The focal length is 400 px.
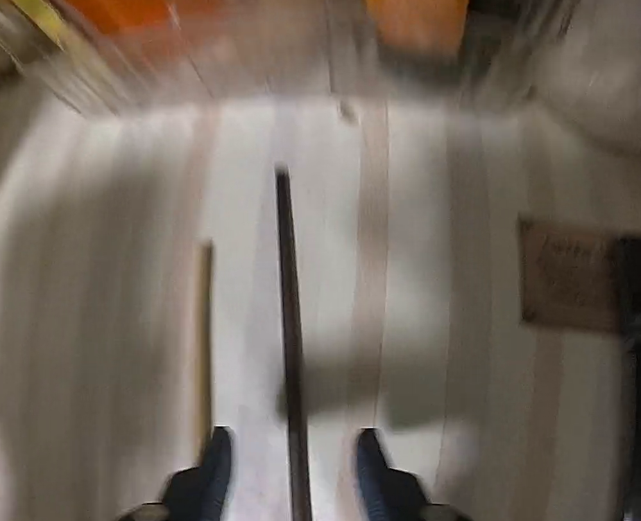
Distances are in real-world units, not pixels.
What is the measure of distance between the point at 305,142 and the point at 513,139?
0.103 metres

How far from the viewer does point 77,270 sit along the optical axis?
0.598 feet

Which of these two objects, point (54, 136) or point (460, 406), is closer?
point (460, 406)

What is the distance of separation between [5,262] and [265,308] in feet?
0.592

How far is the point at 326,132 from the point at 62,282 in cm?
16.0

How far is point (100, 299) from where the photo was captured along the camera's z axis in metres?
0.176

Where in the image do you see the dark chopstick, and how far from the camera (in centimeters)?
(292, 351), 15.6 centimeters

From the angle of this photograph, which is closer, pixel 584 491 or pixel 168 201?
pixel 584 491

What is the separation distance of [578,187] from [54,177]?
0.972ft

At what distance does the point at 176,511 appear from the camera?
0.071 m

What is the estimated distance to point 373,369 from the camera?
15.1cm

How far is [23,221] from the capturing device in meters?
0.196

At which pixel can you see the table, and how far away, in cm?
[103,286], 17.7 cm

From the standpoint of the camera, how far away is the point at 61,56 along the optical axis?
14.9cm

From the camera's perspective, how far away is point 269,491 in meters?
0.139

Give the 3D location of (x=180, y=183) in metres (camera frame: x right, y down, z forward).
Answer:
(-0.069, -0.041, 0.187)

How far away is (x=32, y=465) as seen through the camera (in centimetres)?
15.3

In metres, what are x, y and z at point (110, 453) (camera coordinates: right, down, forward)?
(-0.102, 0.089, 0.151)
